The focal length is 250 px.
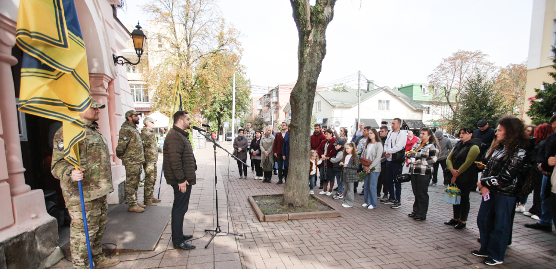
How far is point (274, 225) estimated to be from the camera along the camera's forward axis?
461cm

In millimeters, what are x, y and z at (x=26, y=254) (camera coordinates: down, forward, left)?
(1348, 2848, 2839)

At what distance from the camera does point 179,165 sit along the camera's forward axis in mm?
3451

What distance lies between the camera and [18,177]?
3014mm

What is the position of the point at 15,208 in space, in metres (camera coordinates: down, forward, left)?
(0.84, 2.86, 2.97)

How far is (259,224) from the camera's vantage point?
4.65 m

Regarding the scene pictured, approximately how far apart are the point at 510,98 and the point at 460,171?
30.4 metres

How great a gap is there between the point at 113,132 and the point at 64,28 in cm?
409

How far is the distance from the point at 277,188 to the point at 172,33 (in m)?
16.6

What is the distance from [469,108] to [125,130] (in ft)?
57.1

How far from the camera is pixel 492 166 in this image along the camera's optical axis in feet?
11.5

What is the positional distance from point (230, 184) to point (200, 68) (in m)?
12.0

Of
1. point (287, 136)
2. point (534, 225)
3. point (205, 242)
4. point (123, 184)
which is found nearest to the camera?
point (205, 242)

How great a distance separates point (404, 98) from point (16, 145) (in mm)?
40674

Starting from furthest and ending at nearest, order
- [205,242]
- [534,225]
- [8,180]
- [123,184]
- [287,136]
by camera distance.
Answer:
[287,136] > [123,184] > [534,225] > [205,242] > [8,180]

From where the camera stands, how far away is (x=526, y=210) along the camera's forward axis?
5730 millimetres

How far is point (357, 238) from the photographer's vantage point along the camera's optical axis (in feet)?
13.6

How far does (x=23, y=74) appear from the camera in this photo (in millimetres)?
2273

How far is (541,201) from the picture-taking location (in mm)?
5191

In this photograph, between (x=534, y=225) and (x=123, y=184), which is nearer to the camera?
(x=534, y=225)

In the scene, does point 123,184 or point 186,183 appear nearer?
point 186,183

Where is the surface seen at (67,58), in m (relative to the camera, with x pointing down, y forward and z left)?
(-0.76, 2.51, 2.09)

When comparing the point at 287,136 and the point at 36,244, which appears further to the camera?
the point at 287,136
